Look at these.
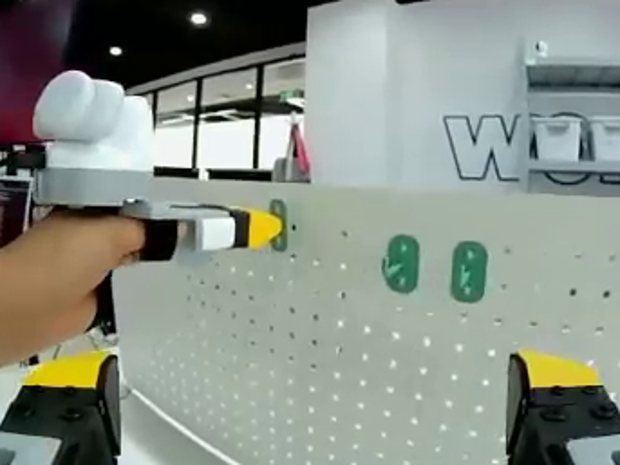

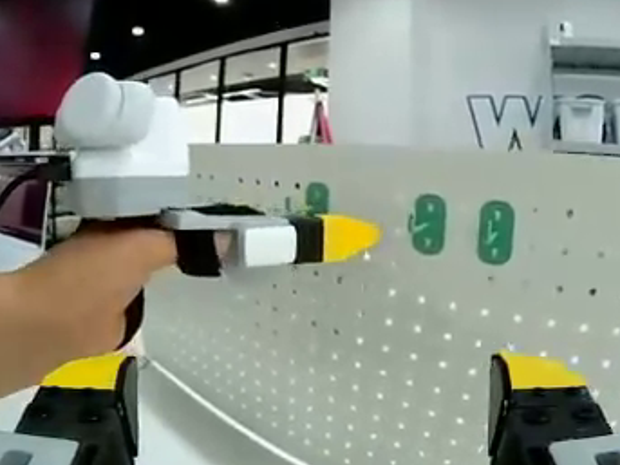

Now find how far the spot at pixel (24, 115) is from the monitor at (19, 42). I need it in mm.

Just about 181 millimeters.

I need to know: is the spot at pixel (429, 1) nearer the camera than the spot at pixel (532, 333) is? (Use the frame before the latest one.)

No.

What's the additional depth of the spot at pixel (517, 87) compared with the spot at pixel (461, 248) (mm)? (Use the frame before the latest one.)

Something like 1940 millimeters.

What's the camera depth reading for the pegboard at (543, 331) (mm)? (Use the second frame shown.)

230 millimeters, roughly.

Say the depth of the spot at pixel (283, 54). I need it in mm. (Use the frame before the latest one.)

The camera is 3808 millimeters from the spot at pixel (283, 54).

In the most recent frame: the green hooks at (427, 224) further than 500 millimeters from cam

No.

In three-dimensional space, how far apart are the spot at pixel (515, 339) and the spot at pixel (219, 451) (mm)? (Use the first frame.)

Roughly 409 millimeters in a straight line.

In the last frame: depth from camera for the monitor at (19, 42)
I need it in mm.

It's about 597 millimeters away.

